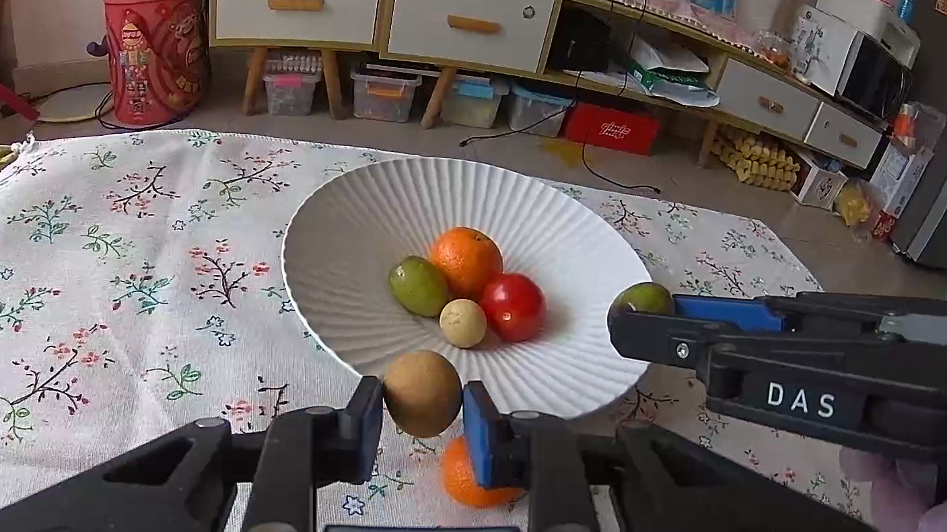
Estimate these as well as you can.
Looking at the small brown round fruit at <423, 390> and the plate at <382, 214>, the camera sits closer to the small brown round fruit.
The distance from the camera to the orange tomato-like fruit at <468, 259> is eleven inches.
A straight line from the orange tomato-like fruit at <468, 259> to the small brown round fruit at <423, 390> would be six inches long.
